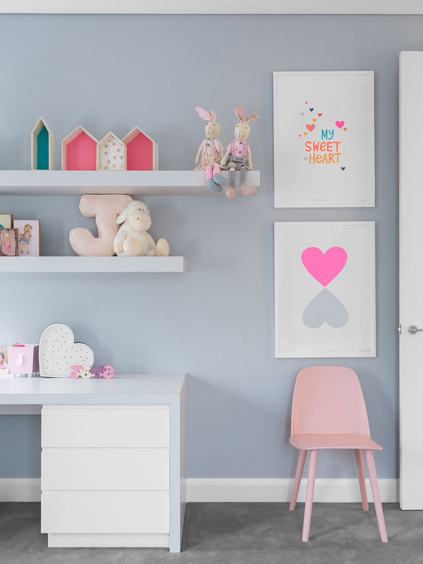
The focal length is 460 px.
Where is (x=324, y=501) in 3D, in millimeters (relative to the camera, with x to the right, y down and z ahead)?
(614, 1197, 2523)

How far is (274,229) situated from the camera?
2.52 meters

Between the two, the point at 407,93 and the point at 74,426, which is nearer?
the point at 74,426

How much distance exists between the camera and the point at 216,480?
2541mm

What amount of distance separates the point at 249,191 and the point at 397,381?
52.2 inches

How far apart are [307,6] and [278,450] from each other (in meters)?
2.39

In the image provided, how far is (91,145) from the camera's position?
95.3 inches

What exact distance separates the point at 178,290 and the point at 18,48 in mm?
1587

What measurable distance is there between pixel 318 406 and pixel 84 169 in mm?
1760

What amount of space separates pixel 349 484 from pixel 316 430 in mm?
385

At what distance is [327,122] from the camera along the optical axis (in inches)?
98.4

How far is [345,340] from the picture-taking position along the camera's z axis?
2.53 metres

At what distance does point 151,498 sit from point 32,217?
158 cm

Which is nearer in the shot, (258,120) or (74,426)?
(74,426)

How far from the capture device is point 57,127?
8.30 feet

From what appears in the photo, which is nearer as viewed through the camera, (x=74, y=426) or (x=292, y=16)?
(x=74, y=426)

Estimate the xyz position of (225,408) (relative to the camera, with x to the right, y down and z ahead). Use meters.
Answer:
(0.08, 0.70, 2.56)

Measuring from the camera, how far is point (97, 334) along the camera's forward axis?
8.37 ft

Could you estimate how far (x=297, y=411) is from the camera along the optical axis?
96.9 inches

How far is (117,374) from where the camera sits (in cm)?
251

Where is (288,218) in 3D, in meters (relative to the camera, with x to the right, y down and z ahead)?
(0.42, -0.35, 2.54)
